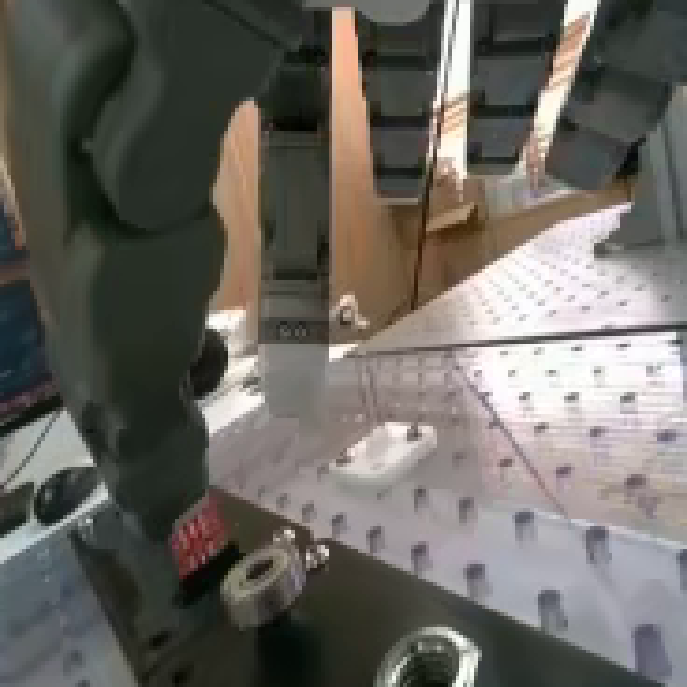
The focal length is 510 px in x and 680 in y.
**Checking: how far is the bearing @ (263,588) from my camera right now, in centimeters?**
13.8 centimeters

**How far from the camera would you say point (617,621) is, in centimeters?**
11.4 centimeters

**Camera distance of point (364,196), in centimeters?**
341.7 centimeters

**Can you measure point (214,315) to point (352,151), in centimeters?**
237.0 centimeters

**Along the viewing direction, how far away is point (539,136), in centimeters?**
281.8 centimeters

